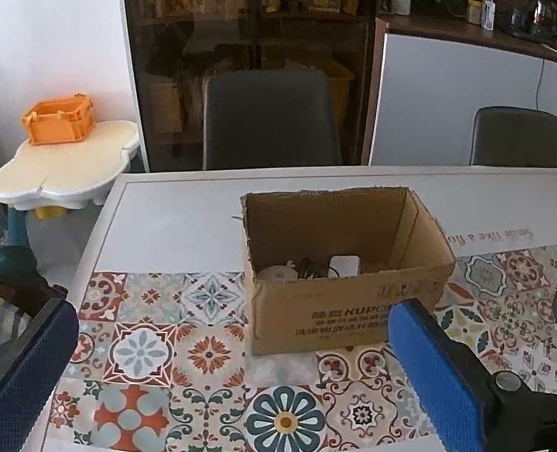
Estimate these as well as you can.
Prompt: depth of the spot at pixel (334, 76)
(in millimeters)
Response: 1311 millimeters

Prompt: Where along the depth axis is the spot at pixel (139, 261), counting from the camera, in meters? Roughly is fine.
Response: 0.58 meters

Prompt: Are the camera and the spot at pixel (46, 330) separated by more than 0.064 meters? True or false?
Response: True

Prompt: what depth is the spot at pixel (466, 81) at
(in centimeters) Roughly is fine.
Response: 114 centimeters

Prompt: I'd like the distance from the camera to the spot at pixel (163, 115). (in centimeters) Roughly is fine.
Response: 134 centimeters

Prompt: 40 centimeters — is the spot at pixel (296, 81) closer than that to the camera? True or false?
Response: False

